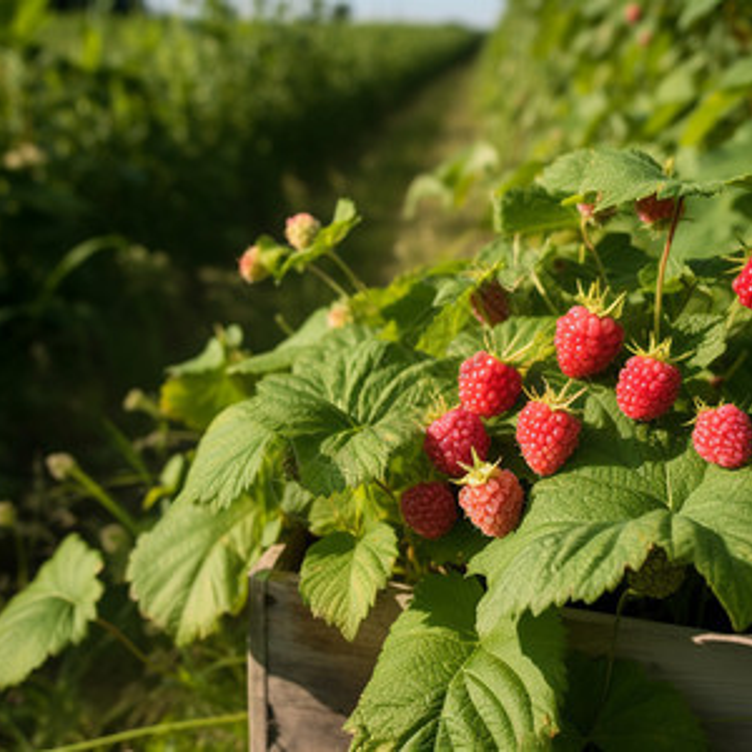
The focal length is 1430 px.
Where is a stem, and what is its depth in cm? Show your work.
Position in the image: (665, 266)
Endpoints: (655, 339), (680, 196)
Apparent size = √((680 - 655)² + (339 - 196)²) = 145 px
Physical size ≈ 4.5 cm
Distance from the camera = focal length · physical size / apparent size = 1430 · 4.5 / 145 = 44.4 cm
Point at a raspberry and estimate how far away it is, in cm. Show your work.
Position in the image: (547, 434)
Endpoints: (545, 475), (547, 392)
Apparent size = √((547 - 545)² + (475 - 392)²) = 83 px
Physical size ≈ 2.4 cm
Distance from the camera = focal length · physical size / apparent size = 1430 · 2.4 / 83 = 41.3 cm
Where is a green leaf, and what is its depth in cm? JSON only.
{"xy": [640, 520], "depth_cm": 39.1}
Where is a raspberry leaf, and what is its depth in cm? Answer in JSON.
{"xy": [632, 179], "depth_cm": 42.3}
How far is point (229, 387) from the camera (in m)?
0.579
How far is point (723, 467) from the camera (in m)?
0.419
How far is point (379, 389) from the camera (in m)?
0.456
